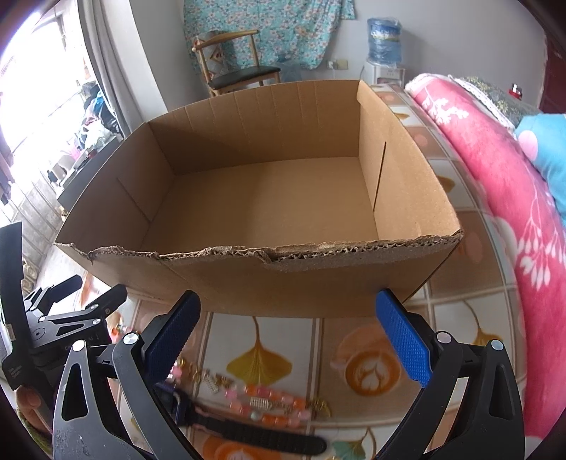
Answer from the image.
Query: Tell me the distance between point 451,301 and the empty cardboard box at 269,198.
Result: about 0.223 m
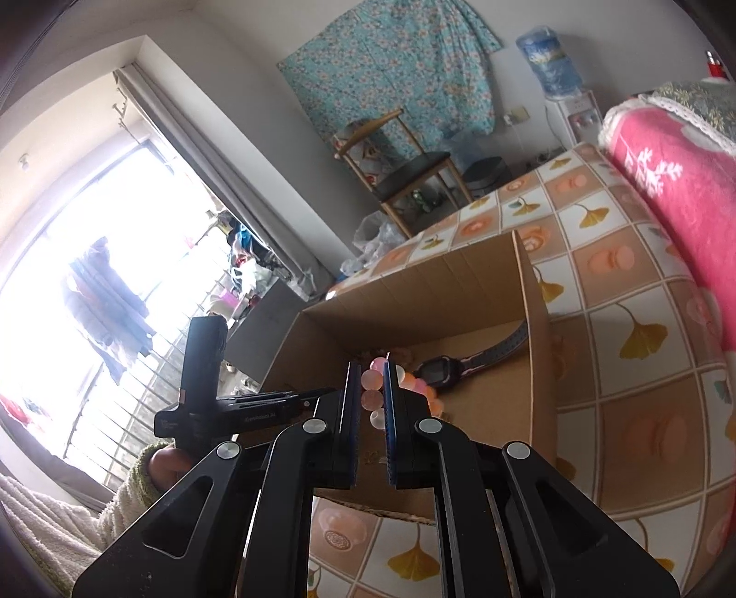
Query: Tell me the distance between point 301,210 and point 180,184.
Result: about 1.725 m
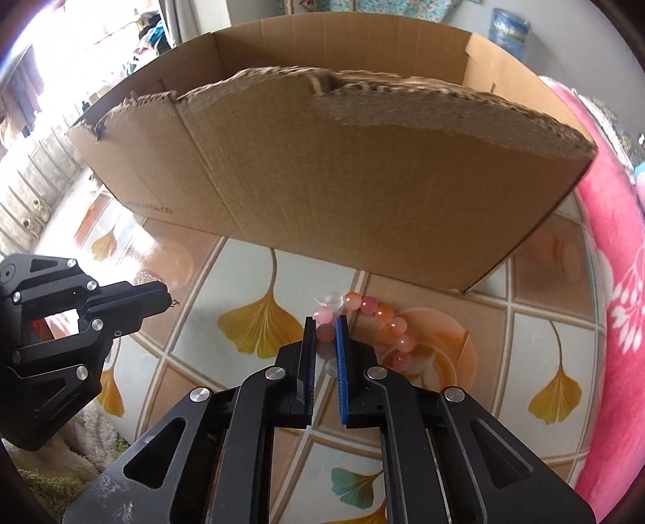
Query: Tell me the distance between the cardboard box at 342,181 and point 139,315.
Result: about 0.125 m
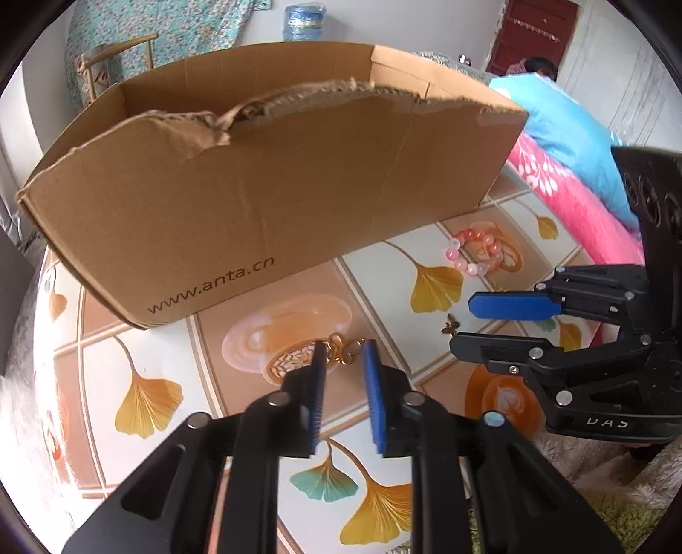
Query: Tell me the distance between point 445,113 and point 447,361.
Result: about 0.136 m
